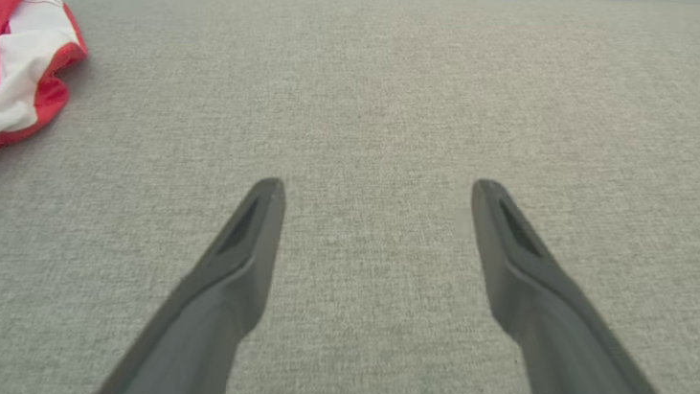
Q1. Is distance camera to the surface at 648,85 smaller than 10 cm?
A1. no

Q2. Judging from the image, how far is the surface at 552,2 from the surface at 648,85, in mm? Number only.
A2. 135

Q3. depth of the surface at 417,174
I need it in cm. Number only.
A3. 21.5

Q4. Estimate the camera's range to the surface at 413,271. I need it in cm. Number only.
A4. 17.9

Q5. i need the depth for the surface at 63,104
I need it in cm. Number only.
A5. 24.6

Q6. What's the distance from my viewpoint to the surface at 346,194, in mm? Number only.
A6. 206

